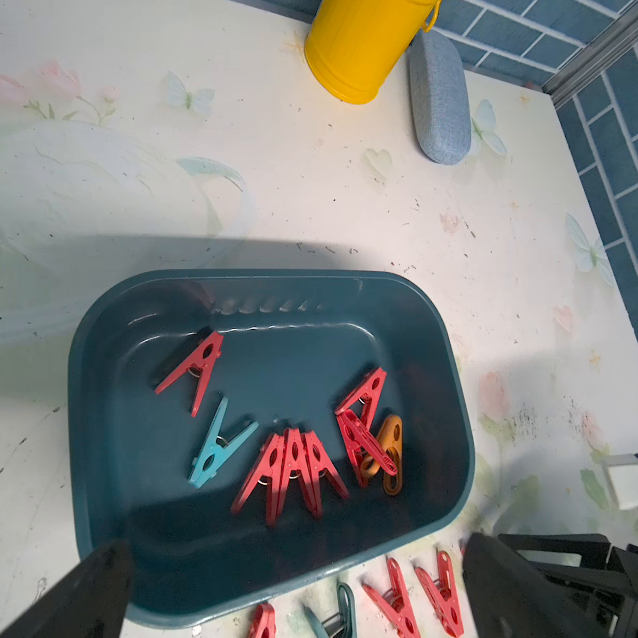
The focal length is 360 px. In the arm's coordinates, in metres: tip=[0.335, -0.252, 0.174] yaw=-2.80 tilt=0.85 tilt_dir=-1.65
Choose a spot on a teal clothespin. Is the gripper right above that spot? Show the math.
Teal clothespin: pixel (213, 455)
Going straight down, the gripper lands at: (198, 488)
Gap right in the picture ≈ 0.008 m
Gap up in the picture ≈ 0.019 m
Picture right, in the arm's axes = (cos(yaw), sin(yaw)) = (cos(-2.80), sin(-2.80)) = (-0.942, -0.335)
Picture up, in the arm's axes = (-sin(yaw), cos(yaw)) = (0.335, -0.942)
Move = gap right × picture right + gap up × picture up = 0.008 × (-0.942, -0.335) + 0.019 × (0.335, -0.942) = (-0.001, -0.021) m
New position = tip + move = (0.335, -0.252) + (-0.001, -0.021) = (0.334, -0.273) m
Distance to move = √((-0.001)² + (-0.021)²) = 0.021 m
Lined up (within 0.02 m)? 0.021 ≥ 0.02, so no
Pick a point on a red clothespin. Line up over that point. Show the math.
Red clothespin: pixel (199, 362)
Going straight down, the gripper lands at: (198, 488)
Gap right in the picture ≈ -0.005 m
Gap up in the picture ≈ 0.075 m
Picture right, in the arm's axes = (cos(yaw), sin(yaw)) = (cos(-2.80), sin(-2.80)) = (-0.942, -0.335)
Picture up, in the arm's axes = (-sin(yaw), cos(yaw)) = (0.335, -0.942)
Move = gap right × picture right + gap up × picture up = -0.005 × (-0.942, -0.335) + 0.075 × (0.335, -0.942) = (0.030, -0.069) m
New position = tip + move = (0.335, -0.252) + (0.030, -0.069) = (0.365, -0.321) m
Distance to move = √(0.030² + (-0.069)²) = 0.075 m
Already lined up (within 0.02 m)? 0.075 ≥ 0.02, so no
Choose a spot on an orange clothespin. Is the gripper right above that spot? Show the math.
Orange clothespin: pixel (391, 435)
Going straight down, the gripper lands at: (198, 488)
Gap right in the picture ≈ 0.144 m
Gap up in the picture ≈ 0.031 m
Picture right, in the arm's axes = (cos(yaw), sin(yaw)) = (cos(-2.80), sin(-2.80)) = (-0.942, -0.335)
Picture up, in the arm's axes = (-sin(yaw), cos(yaw)) = (0.335, -0.942)
Move = gap right × picture right + gap up × picture up = 0.144 × (-0.942, -0.335) + 0.031 × (0.335, -0.942) = (-0.125, -0.077) m
New position = tip + move = (0.335, -0.252) + (-0.125, -0.077) = (0.210, -0.329) m
Distance to move = √((-0.125)² + (-0.077)²) = 0.147 m
Lined up (within 0.02 m)? 0.147 ≥ 0.02, so no
